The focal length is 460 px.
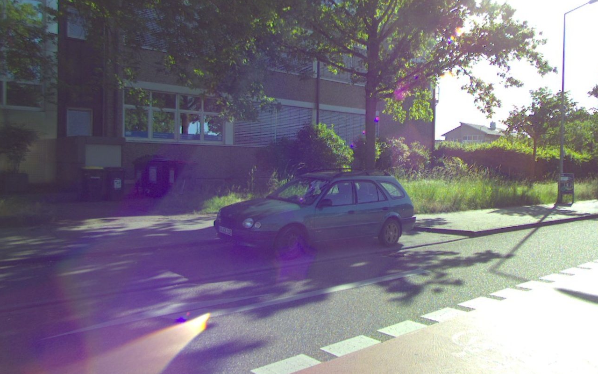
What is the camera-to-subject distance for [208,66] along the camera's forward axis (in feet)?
33.6

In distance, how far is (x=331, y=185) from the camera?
9627 millimetres

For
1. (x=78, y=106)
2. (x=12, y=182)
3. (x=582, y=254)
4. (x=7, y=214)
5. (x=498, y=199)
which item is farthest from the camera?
(x=78, y=106)

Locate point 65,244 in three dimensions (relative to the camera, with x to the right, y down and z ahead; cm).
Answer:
(-389, 91, 800)

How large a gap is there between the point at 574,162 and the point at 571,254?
2791cm

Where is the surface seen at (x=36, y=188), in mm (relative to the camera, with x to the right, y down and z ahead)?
(-8373, 36, 15296)

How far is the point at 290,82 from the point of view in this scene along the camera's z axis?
24.0 metres

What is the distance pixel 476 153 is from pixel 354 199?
2249 cm

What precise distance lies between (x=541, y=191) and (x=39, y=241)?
18.6 meters

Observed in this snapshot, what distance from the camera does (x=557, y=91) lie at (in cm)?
2365

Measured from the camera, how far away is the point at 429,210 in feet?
48.2

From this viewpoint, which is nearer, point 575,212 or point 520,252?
point 520,252

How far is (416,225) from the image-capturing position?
11.4 metres

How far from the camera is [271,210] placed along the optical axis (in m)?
7.71

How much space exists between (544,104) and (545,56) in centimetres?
811

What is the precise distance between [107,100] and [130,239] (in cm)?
1180

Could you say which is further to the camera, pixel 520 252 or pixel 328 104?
pixel 328 104

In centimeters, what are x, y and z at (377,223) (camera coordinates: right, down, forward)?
(153, 68, 899)

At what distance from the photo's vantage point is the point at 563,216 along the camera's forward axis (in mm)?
13931

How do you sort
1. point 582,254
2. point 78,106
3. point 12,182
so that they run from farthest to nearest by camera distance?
point 78,106
point 12,182
point 582,254

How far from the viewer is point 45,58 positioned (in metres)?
13.9

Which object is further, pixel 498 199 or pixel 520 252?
pixel 498 199

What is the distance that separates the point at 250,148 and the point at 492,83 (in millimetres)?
11352
